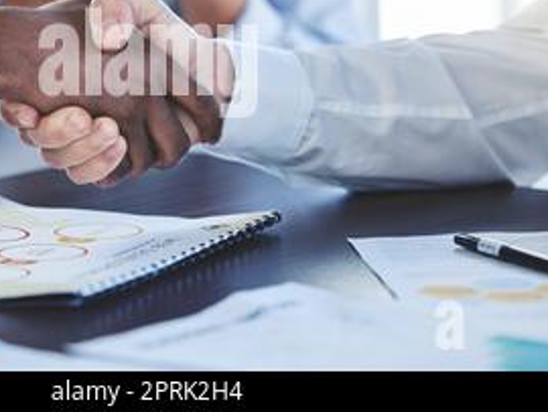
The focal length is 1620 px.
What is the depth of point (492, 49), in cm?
132.1
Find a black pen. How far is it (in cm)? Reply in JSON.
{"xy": [518, 256], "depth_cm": 100.0}
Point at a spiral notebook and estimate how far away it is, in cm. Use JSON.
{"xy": [15, 254], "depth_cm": 102.7}
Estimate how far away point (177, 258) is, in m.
0.998
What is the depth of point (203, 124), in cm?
130.0
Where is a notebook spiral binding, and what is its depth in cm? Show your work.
Location: (181, 258)
Edges: (82, 297), (279, 218)
Size in the image = √((279 − 82)² + (297 − 218)²) = 212 px
Physical size ≈ 13.2 cm
Depth = focal length × physical size ÷ size in the image = 1620 × 13.2 ÷ 212 = 100.9 cm
